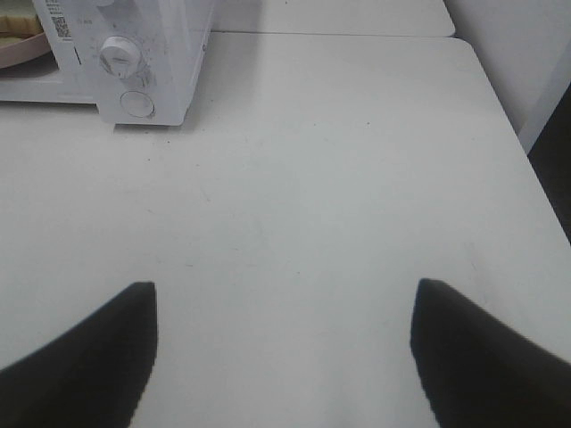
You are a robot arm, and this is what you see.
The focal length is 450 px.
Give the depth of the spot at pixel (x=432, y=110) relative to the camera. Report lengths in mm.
570 millimeters.
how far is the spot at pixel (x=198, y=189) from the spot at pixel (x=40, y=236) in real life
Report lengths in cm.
15.5 centimeters.
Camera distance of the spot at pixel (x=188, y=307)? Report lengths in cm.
38.1 centimeters.
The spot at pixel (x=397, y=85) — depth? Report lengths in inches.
23.9 inches.
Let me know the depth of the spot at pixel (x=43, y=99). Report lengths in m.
0.521 meters.
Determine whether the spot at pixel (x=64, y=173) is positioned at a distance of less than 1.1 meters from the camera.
Yes.
